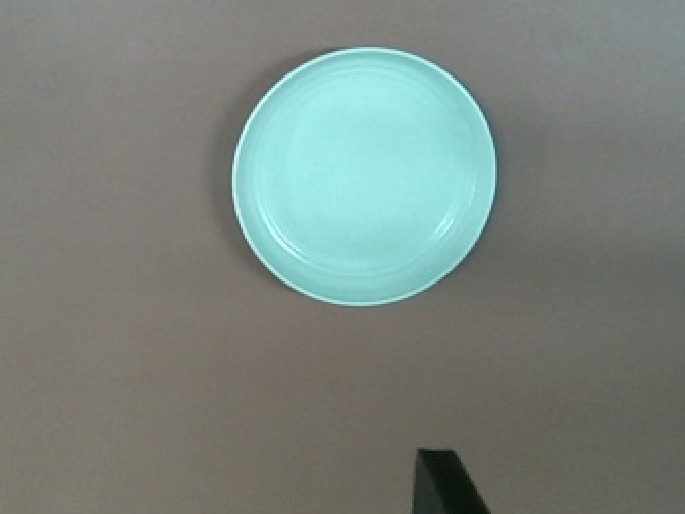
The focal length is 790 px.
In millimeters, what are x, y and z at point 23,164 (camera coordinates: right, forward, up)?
(-248, 584, 72)

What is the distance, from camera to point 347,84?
593mm

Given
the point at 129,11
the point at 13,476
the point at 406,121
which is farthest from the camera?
the point at 13,476

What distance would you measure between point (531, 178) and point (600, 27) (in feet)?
0.406

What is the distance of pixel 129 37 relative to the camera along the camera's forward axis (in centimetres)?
56.6

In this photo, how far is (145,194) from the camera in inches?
23.81

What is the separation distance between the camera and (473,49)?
1.982 ft

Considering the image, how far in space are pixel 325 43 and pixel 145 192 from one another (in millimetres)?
180

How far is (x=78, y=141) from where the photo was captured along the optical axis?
0.585m

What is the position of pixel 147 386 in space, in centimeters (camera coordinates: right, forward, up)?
(-16.3, 65.5, -10.8)

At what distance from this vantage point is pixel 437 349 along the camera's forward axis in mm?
677

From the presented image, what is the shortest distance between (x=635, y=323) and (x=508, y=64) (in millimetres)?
242

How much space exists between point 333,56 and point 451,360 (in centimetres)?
27.3

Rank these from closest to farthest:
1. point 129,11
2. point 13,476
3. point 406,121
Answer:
point 129,11 < point 406,121 < point 13,476

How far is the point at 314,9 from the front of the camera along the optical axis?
579 millimetres

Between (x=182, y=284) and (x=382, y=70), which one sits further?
(x=182, y=284)

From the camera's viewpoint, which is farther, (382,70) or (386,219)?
(386,219)

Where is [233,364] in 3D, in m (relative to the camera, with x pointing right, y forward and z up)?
(-0.092, 0.658, -0.088)

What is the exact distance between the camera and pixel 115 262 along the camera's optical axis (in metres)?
0.618

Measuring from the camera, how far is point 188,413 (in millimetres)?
667

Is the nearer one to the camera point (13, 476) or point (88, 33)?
point (88, 33)

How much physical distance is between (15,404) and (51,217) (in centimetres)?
16.9

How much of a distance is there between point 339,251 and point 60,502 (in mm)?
330
